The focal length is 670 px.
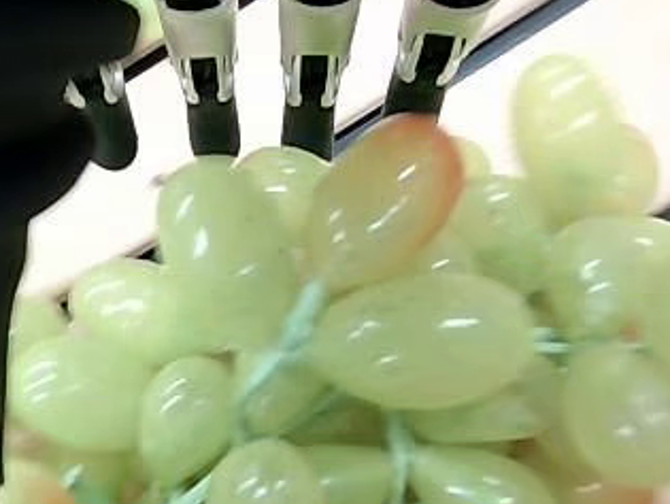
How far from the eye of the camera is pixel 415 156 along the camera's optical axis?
11.3 centimetres

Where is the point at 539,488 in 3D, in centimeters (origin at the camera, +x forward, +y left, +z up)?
(13.4, -3.9, -4.6)

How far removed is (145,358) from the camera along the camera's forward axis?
0.412 ft

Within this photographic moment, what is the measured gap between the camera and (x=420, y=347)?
0.355 feet

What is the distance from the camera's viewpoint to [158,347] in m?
0.124

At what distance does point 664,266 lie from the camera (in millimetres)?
130

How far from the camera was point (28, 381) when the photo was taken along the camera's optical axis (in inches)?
4.68

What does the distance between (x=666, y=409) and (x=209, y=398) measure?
0.079 metres

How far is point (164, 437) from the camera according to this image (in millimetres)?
115

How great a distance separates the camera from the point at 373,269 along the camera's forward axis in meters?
0.114

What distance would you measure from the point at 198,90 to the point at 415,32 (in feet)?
0.138

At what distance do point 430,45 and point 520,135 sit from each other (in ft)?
0.135

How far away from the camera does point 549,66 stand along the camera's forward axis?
169 millimetres

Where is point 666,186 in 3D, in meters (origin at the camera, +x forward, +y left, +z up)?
(0.204, -0.087, 0.016)

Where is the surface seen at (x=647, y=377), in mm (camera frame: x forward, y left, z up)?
(129, -54, -23)
